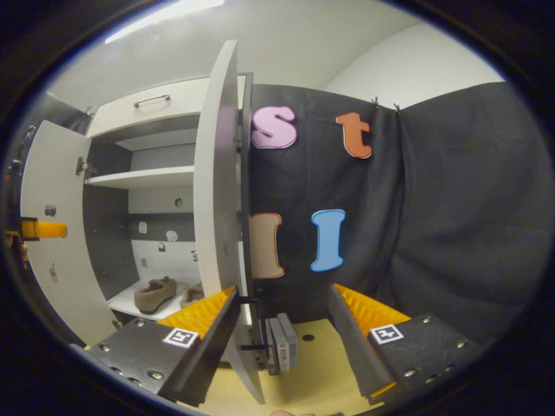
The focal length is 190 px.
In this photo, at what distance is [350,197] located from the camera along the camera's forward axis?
786 millimetres

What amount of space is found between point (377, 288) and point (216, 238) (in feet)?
3.605

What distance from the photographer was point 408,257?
2.428 ft

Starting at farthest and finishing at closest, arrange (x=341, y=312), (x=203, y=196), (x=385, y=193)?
1. (x=385, y=193)
2. (x=203, y=196)
3. (x=341, y=312)

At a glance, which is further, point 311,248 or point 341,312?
point 311,248

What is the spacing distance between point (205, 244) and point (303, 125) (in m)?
0.775

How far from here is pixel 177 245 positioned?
63.0 cm

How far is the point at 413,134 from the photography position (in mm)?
765

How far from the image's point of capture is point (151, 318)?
0.373m

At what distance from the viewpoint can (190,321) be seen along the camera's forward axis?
0.084 metres

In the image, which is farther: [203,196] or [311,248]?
[311,248]

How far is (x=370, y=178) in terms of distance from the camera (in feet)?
2.609

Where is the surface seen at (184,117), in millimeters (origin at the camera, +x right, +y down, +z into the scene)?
(-230, -253, 369)

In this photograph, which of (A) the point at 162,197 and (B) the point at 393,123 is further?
(B) the point at 393,123

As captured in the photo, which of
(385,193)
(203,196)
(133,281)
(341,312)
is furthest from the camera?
(385,193)

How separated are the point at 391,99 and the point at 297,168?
125.7cm

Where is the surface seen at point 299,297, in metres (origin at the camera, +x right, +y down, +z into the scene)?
(0.104, 0.485, 0.790)

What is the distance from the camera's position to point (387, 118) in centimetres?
83.6

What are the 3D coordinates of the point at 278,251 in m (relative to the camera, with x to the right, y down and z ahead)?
(0.006, 0.204, 0.749)

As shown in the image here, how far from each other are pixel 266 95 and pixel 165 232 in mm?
812

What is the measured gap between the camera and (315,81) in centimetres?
210.9

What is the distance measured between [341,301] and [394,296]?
1035mm

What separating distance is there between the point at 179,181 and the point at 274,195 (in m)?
0.363
